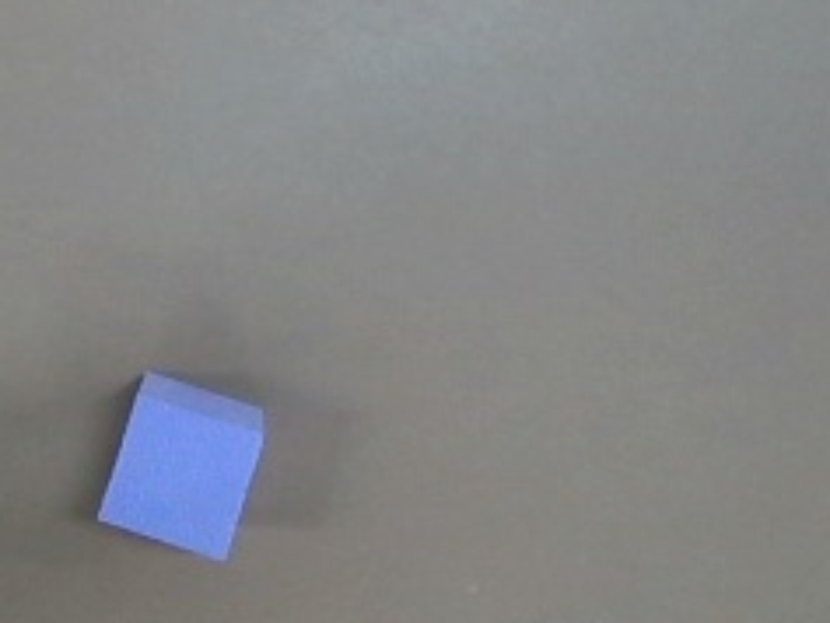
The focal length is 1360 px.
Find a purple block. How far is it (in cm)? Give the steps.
Pixel: (194, 439)
Edges: (161, 541), (208, 395)
Span in pixels = sqrt((208 - 161)**2 + (541 - 395)**2) = 153 px
Real span ~ 6.7 cm
Distance from the camera = focal length * real span / span in pixels = 1360 * 6.7 / 153 = 59.6 cm
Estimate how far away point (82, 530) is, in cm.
65.7
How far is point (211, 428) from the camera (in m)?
0.598
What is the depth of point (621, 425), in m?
0.652
